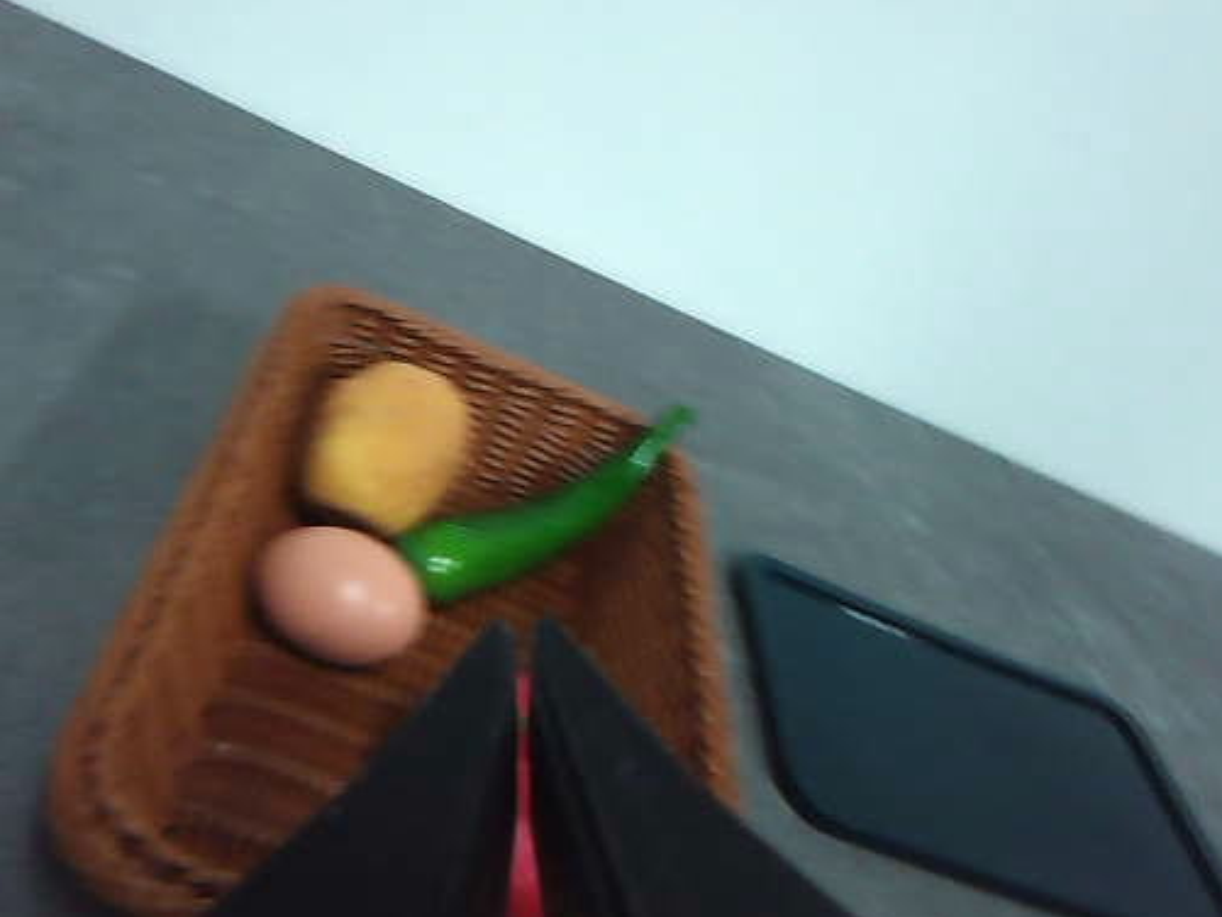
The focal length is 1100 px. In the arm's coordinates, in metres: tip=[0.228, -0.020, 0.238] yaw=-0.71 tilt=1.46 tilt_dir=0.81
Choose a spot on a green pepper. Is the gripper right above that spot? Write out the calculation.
Green pepper: pixel (542, 525)
Spot straight below the gripper: below the image
Gap right in the image ≈ 0.081 m
Gap up in the image ≈ 0.280 m
Image right, in the arm's axes = (cos(yaw), sin(yaw)) = (cos(-0.71), sin(-0.71)) = (0.758, -0.652)
Image up, in the arm's axes = (-sin(yaw), cos(yaw)) = (0.652, 0.758)
Move = gap right × image right + gap up × image up = 0.081 × (0.758, -0.652) + 0.280 × (0.652, 0.758) = (0.244, 0.159) m
New position = tip + move = (0.228, -0.020) + (0.244, 0.159) = (0.472, 0.139) m
Length of the move = √(0.244² + 0.159²) = 0.291 m
Lined up (within 0.02 m)? 0.291 ≥ 0.02, so no
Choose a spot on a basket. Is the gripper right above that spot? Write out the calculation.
Basket: pixel (189, 740)
Spot straight below the gripper: below the image
Gap right in the image ≈ -0.022 m
Gap up in the image ≈ 0.151 m
Image right, in the arm's axes = (cos(yaw), sin(yaw)) = (cos(-0.71), sin(-0.71)) = (0.758, -0.652)
Image up, in the arm's axes = (-sin(yaw), cos(yaw)) = (0.652, 0.758)
Move = gap right × image right + gap up × image up = -0.022 × (0.758, -0.652) + 0.151 × (0.652, 0.758) = (0.082, 0.129) m
New position = tip + move = (0.228, -0.020) + (0.082, 0.129) = (0.310, 0.109) m
Length of the move = √(0.082² + 0.129²) = 0.153 m
Lined up (within 0.02 m)? 0.153 ≥ 0.02, so no
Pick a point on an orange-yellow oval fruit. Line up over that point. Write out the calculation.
Orange-yellow oval fruit: pixel (389, 442)
Spot straight below the gripper: below the image
Gap right in the image ≈ 0.006 m
Gap up in the image ≈ 0.258 m
Image right, in the arm's axes = (cos(yaw), sin(yaw)) = (cos(-0.71), sin(-0.71)) = (0.758, -0.652)
Image up, in the arm's axes = (-sin(yaw), cos(yaw)) = (0.652, 0.758)
Move = gap right × image right + gap up × image up = 0.006 × (0.758, -0.652) + 0.258 × (0.652, 0.758) = (0.173, 0.192) m
New position = tip + move = (0.228, -0.020) + (0.173, 0.192) = (0.401, 0.172) m
Length of the move = √(0.173² + 0.192²) = 0.258 m
Already lined up (within 0.02 m)? 0.258 ≥ 0.02, so no
